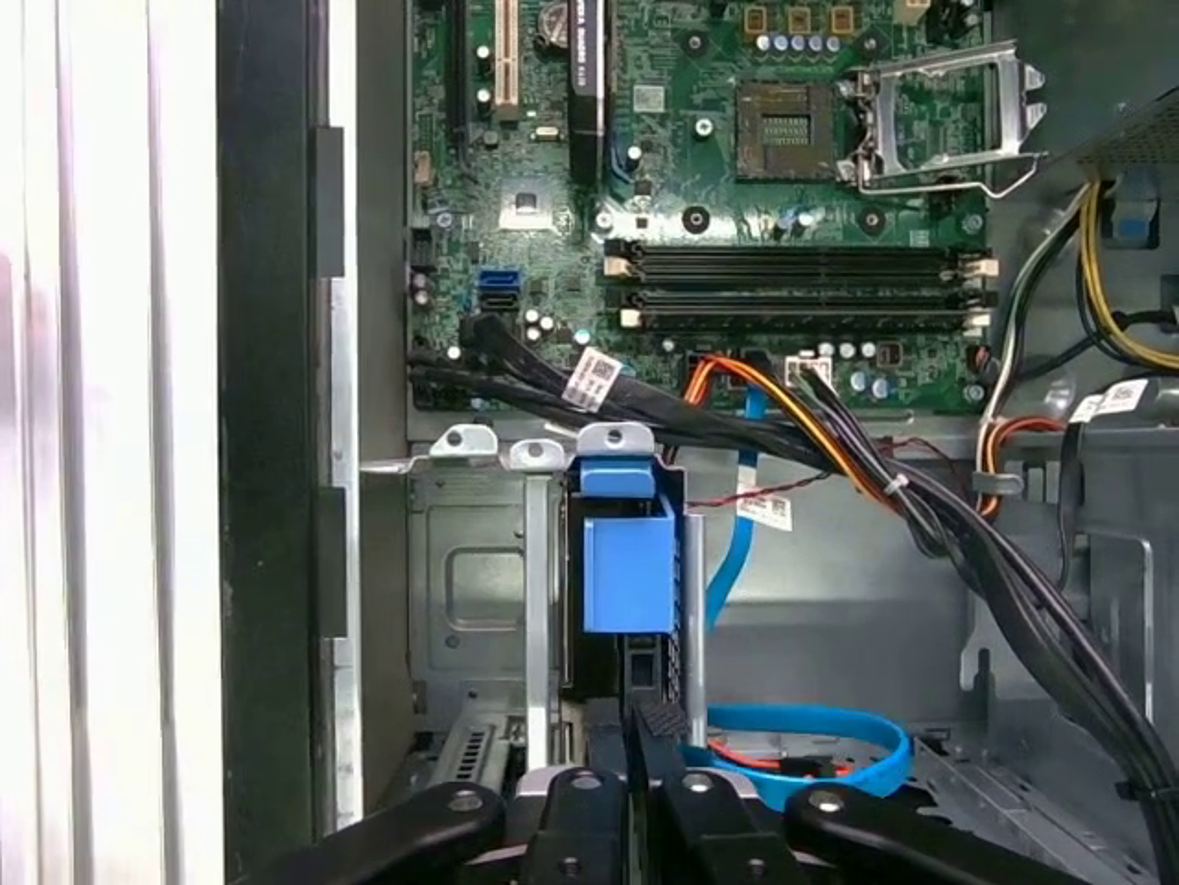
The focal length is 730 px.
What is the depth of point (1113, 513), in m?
0.235
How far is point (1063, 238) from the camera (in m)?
0.298
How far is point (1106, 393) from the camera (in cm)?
24.4
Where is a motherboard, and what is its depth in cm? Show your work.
Location: (636, 192)
Opposite edges: (413, 197), (986, 208)
Span in the image = sqrt((986 - 413)^2 + (208 - 197)^2) = 573 px
Real span ≈ 24.1 cm
Depth = focal length * real span / span in the image = 730 * 24.1 / 573 = 30.7 cm
